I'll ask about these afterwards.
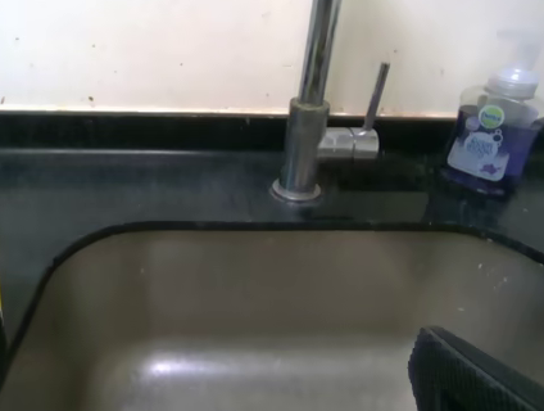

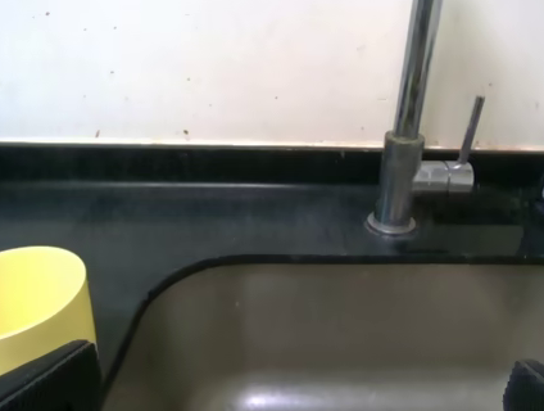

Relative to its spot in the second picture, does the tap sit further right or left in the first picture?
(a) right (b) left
(b) left
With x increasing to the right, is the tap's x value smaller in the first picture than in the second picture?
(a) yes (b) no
(a) yes
